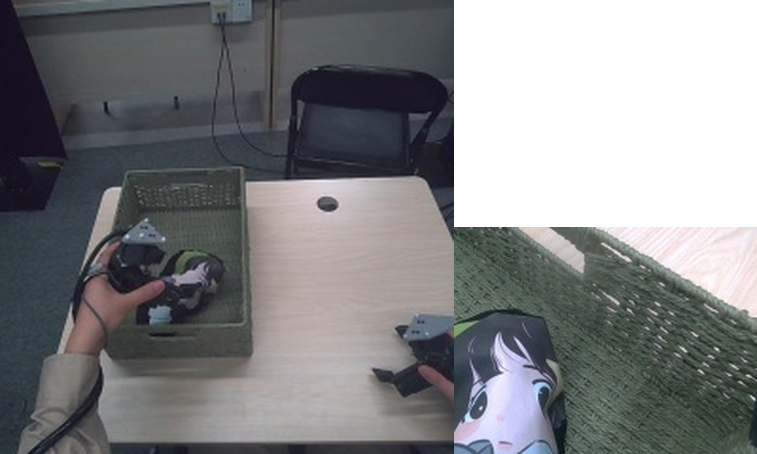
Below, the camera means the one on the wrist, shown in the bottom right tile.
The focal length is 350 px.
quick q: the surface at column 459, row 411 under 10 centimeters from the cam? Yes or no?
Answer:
No.
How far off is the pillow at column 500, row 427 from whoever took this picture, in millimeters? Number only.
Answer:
166
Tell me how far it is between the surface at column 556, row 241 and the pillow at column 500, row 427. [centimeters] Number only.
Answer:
24.7
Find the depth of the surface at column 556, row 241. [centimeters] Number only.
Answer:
36.4
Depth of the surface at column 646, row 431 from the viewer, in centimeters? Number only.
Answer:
26.5
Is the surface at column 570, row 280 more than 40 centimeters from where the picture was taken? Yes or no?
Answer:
No.
